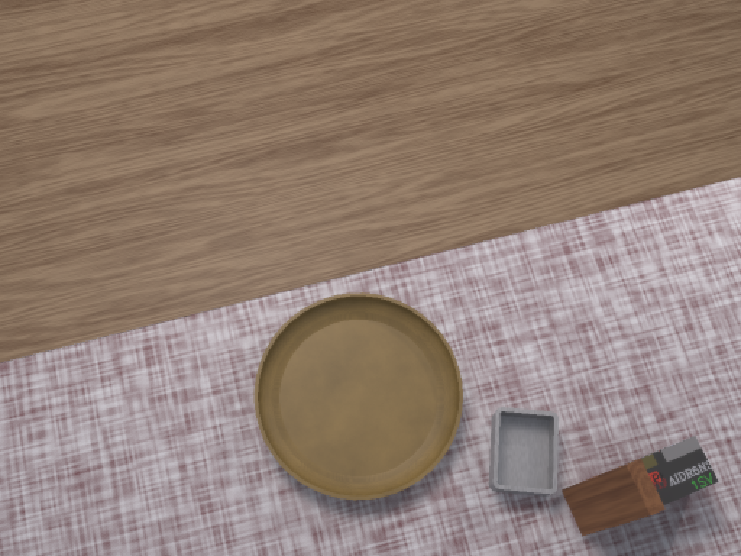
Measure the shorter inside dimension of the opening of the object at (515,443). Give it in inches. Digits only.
2
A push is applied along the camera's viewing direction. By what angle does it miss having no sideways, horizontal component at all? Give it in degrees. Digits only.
19
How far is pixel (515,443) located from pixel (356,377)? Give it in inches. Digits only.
8
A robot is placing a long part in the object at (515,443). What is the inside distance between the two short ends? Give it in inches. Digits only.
3
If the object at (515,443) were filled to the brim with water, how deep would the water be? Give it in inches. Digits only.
1
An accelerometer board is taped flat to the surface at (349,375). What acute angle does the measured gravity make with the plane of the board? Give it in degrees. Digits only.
90
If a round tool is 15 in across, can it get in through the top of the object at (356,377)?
no
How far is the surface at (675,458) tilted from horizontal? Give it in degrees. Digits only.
0
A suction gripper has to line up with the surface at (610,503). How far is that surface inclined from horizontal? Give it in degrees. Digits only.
69
